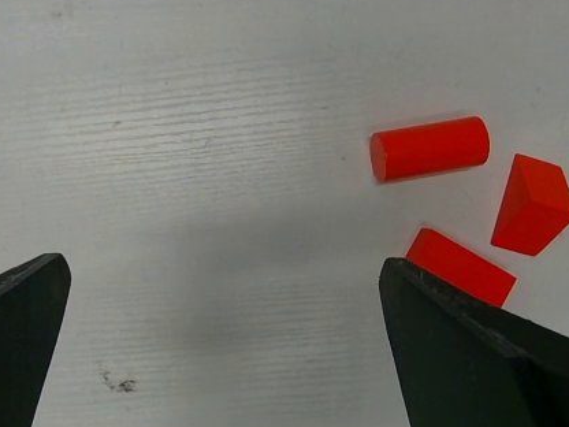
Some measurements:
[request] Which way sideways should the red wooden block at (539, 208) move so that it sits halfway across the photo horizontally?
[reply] left
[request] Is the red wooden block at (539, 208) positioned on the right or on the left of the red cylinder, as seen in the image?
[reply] right
